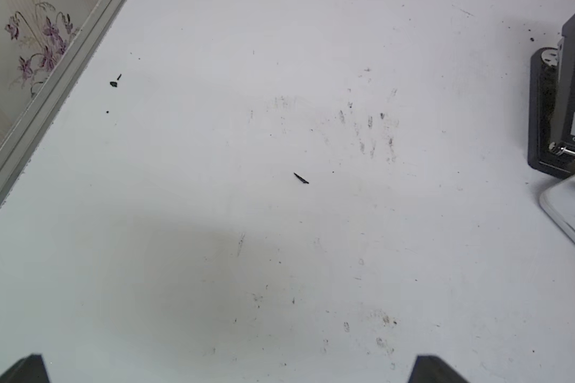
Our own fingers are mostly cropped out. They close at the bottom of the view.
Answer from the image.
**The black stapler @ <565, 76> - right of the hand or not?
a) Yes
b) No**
a

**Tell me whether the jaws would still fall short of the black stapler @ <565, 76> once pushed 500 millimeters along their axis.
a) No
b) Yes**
a

